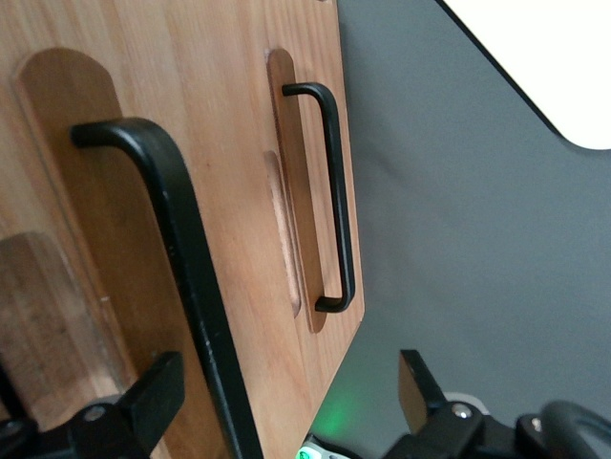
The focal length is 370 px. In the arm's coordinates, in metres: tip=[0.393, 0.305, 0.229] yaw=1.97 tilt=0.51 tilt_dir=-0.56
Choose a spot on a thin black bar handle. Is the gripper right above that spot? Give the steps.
Thin black bar handle: at (319, 91)
Where the gripper would land: (406, 188)
Error right in the image ~ -0.033 m
Error up in the image ~ 0.099 m
Image right, in the arm's axes = (cos(yaw), sin(yaw)) = (cos(1.97), sin(1.97)) = (-0.389, 0.921)
Image up, in the arm's axes = (-sin(yaw), cos(yaw)) = (-0.921, -0.389)
Move = error right * image right + error up * image up = -0.033 * (-0.389, 0.921) + 0.099 * (-0.921, -0.389) = (-0.078, -0.069) m
Goal = tip + move = (0.393, 0.305) + (-0.078, -0.069) = (0.315, 0.236) m
Length of the move = sqrt((-0.078)**2 + (-0.069)**2) = 0.104 m
Lined up (within 0.02 m)? 0.104 >= 0.02, so no
